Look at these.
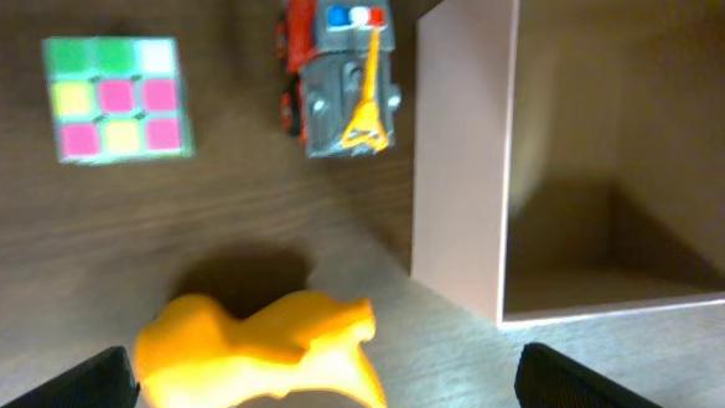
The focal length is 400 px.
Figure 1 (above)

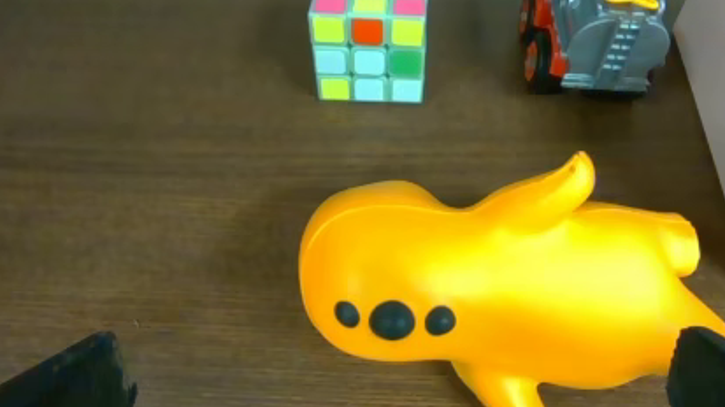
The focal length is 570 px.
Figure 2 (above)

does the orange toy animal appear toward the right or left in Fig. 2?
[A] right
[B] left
[A]
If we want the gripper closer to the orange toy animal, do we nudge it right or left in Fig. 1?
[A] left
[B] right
[A]
